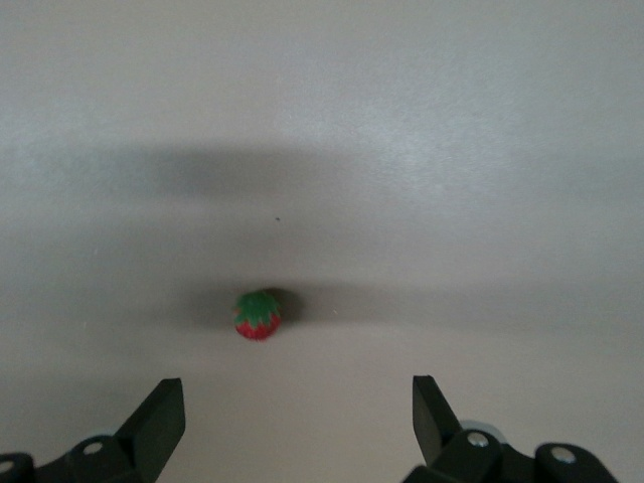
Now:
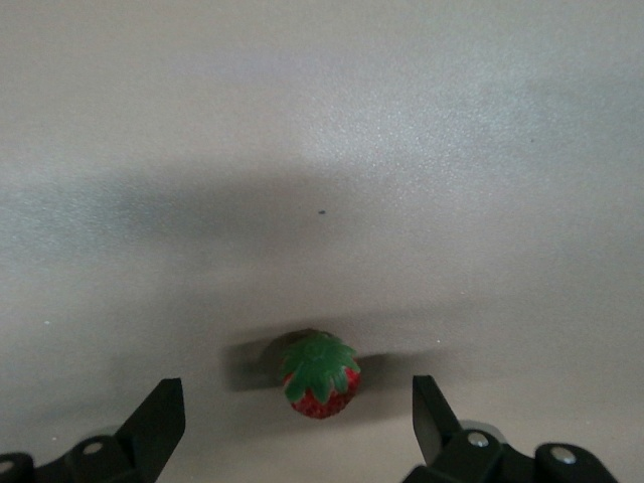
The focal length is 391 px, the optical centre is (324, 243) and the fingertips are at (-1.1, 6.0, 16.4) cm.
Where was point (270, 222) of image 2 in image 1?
[247, 195]
